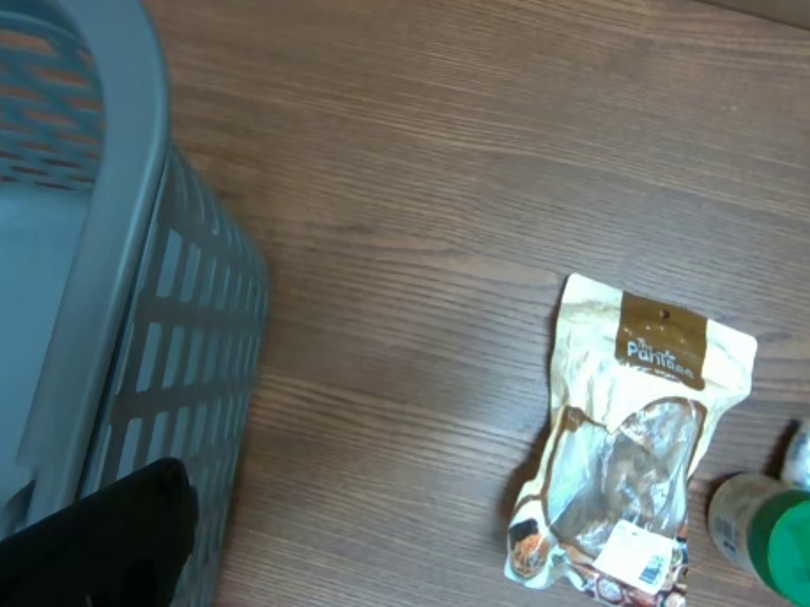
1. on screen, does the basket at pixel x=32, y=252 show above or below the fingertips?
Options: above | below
above
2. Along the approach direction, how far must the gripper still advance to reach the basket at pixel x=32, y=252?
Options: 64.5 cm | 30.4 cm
30.4 cm
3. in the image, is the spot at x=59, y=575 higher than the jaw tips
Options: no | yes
no
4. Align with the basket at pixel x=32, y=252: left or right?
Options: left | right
left
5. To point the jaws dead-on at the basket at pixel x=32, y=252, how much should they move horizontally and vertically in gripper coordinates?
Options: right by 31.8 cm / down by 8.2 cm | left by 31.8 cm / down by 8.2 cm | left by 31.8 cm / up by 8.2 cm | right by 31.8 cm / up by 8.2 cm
left by 31.8 cm / down by 8.2 cm
